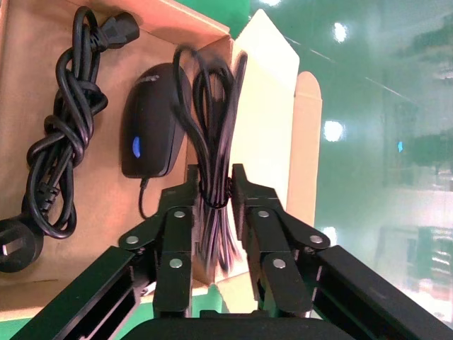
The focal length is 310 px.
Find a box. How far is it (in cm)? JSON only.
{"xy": [277, 134], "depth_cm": 39.6}
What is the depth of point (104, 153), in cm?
26.6
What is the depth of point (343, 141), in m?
0.514
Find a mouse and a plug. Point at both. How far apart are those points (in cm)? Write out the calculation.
Mouse: pixel (151, 134), depth ~ 24.7 cm
Plug: pixel (12, 242), depth ~ 20.2 cm
Gap across the image ~ 11.5 cm
Depth gap = 24.7 - 20.2 = 4.5 cm
Distance = sqrt(gap across the image**2 + depth gap**2) = sqrt(11.5**2 + 4.5**2) = 12.3 cm
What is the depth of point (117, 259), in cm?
9.2
